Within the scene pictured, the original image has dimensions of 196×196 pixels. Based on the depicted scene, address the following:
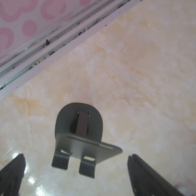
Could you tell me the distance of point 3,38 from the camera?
0.177m

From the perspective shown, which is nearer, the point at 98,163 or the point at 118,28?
the point at 98,163

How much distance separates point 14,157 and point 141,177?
7.21 inches

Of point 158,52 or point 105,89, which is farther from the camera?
point 158,52

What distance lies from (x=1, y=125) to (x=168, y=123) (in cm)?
29.4

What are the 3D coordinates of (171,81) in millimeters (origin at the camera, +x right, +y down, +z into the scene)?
(138, -29, 245)

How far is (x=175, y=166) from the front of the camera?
22.2 cm

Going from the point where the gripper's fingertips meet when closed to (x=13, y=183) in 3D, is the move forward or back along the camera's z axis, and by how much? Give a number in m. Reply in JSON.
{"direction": "back", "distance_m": 0.025}

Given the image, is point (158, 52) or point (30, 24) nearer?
point (30, 24)

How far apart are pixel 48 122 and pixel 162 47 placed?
26.0 cm

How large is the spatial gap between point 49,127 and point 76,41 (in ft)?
0.530

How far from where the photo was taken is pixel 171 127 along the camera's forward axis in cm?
23.1

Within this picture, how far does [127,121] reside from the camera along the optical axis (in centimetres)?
21.1

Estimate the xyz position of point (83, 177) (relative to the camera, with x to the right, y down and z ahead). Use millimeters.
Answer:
(-24, 123, 179)

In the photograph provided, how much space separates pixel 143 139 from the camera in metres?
0.214

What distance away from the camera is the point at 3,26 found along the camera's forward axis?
0.531 ft

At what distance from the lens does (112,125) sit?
0.667ft

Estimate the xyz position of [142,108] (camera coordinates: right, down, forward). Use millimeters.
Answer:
(78, 18, 222)

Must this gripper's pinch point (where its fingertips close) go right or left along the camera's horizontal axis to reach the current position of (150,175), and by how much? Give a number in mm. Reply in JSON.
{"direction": "right", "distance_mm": 52}

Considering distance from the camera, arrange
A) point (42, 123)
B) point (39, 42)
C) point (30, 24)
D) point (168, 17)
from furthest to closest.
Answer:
point (168, 17)
point (39, 42)
point (30, 24)
point (42, 123)

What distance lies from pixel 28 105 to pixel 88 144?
5.42 inches

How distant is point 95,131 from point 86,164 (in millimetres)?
56

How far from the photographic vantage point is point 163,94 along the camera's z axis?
236mm

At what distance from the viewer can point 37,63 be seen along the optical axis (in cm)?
20.3

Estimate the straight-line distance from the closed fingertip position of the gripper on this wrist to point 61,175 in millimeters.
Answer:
111

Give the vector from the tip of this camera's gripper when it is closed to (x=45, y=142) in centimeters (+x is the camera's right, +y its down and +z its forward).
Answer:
(-6.9, 1.9, 7.8)

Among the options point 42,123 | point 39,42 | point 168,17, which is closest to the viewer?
point 42,123
